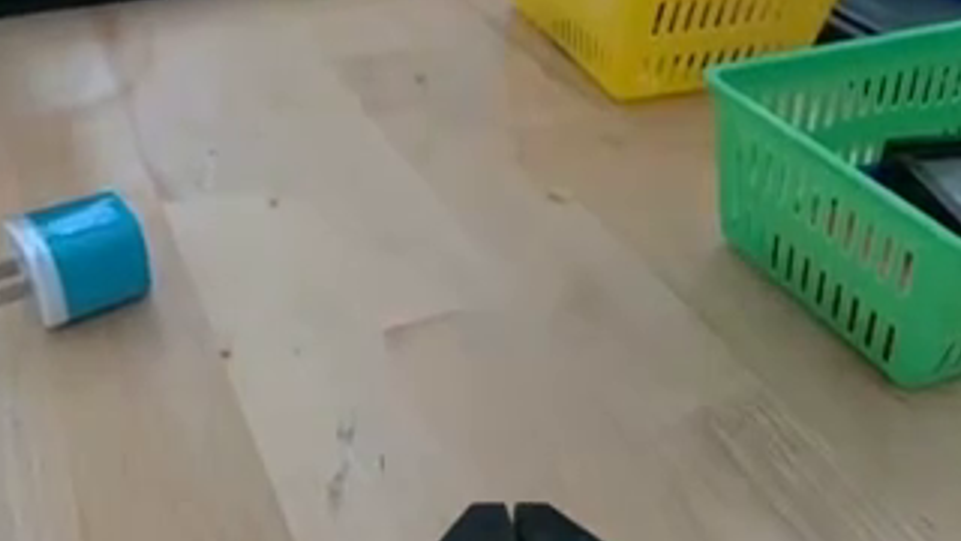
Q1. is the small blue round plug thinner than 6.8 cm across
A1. Yes

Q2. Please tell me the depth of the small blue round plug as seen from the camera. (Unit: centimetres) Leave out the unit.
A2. 28.2

